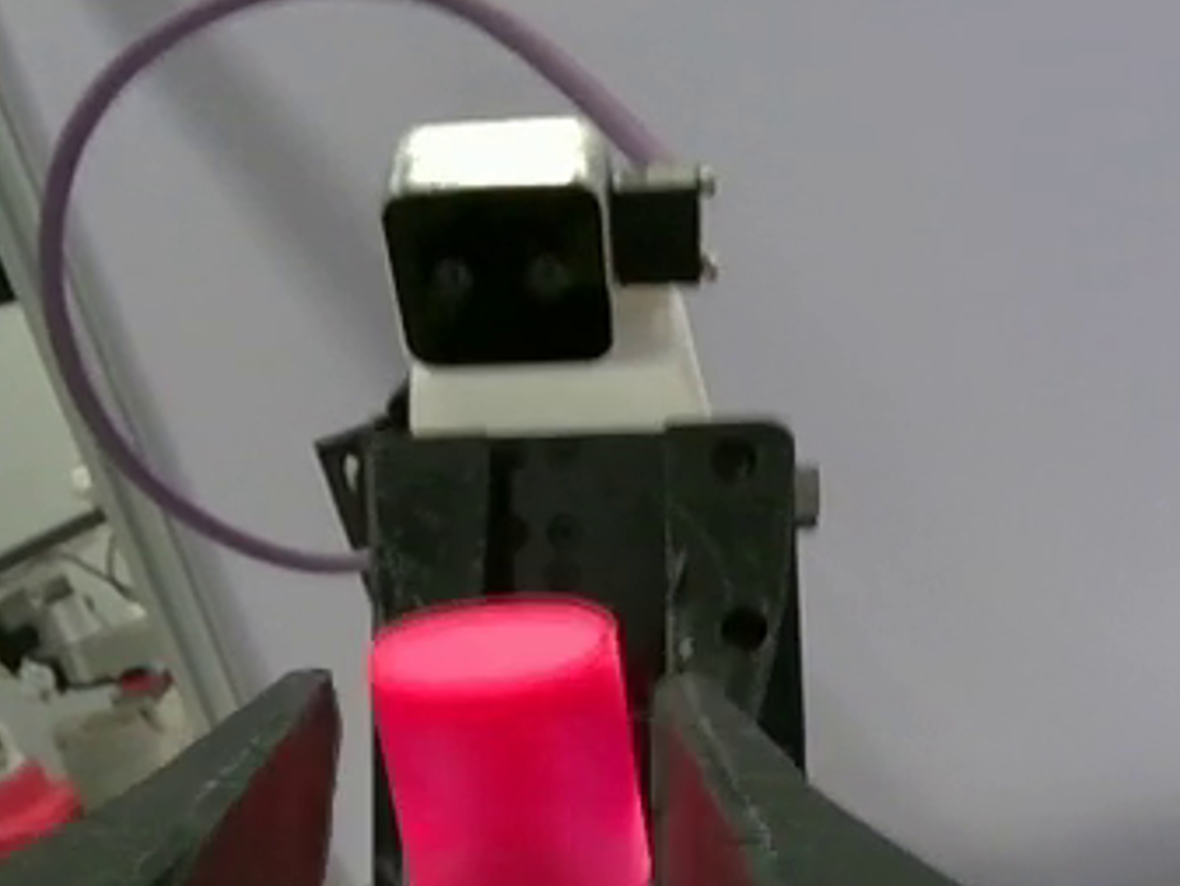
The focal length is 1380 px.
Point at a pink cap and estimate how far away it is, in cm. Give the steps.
Position in the image: (502, 716)
Edge pixels: (395, 796), (630, 758)
Span in pixels = √((630 - 395)² + (796 - 758)²) = 238 px
Real span ≈ 2.5 cm
Depth = focal length × real span / span in pixels = 1380 × 2.5 / 238 = 14.5 cm
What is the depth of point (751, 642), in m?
0.23
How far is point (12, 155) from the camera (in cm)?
80.0
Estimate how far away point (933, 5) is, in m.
0.71
